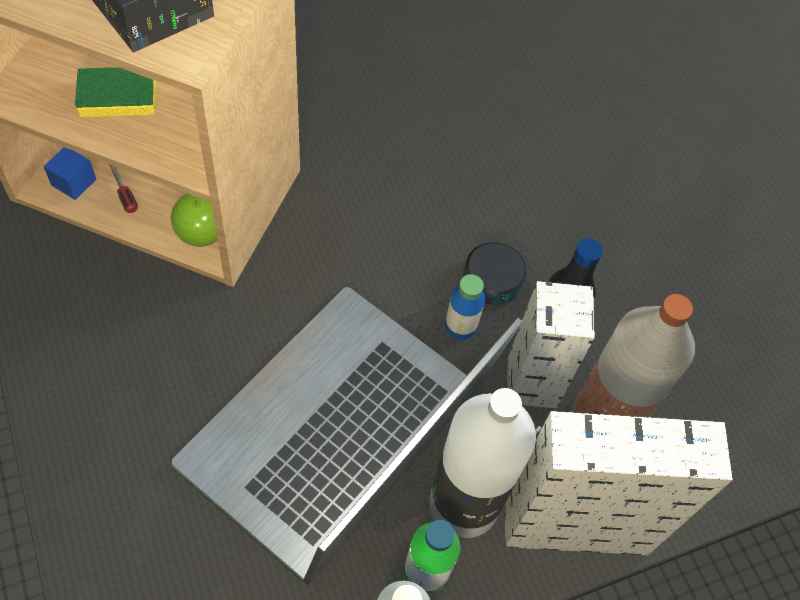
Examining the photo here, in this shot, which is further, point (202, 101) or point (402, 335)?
point (402, 335)

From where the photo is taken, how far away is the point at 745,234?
142.1 centimetres

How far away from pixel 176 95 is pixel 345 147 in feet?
1.02

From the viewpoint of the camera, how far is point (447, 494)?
1077 mm

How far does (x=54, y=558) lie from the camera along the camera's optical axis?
1.12 meters

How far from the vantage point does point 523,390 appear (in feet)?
4.00

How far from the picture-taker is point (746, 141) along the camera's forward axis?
1510mm

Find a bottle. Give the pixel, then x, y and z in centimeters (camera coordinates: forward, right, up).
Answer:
(640, 361), at (102.9, 25.7, -6.6)

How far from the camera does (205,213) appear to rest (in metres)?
1.28

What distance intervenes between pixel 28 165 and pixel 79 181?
0.261 ft

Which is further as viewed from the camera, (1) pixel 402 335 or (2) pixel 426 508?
(1) pixel 402 335

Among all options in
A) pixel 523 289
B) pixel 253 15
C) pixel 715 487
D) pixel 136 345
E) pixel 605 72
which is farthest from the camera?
pixel 605 72

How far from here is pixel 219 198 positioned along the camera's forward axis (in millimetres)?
1139

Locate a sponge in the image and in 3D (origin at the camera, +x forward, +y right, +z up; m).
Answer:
[113, 93], at (1.178, -0.350, 0.253)

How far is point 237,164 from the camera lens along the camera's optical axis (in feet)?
3.79

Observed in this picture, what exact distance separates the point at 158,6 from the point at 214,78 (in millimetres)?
88

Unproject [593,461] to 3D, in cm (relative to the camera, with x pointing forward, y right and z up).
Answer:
(92.9, 18.7, -15.6)

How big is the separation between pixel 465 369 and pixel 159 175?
464mm

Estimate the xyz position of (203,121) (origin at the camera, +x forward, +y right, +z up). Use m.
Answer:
(1.018, -0.208, 0.189)
